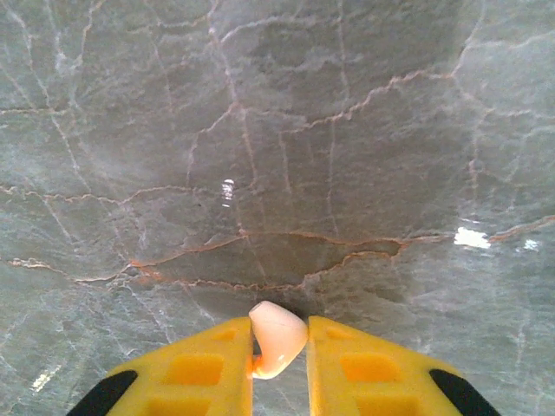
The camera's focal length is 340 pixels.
For pixel 440,133 versus the white earbud seen at 277,340, closer to the camera is pixel 440,133.
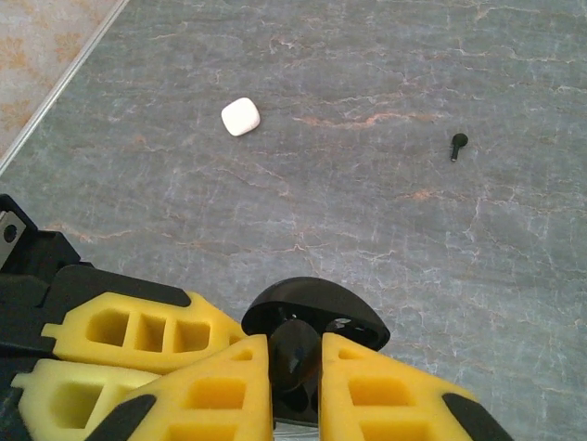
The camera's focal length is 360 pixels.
For the black earbud seen at 295,363 versus pixel 363,62, closer to the camera is the black earbud seen at 295,363.
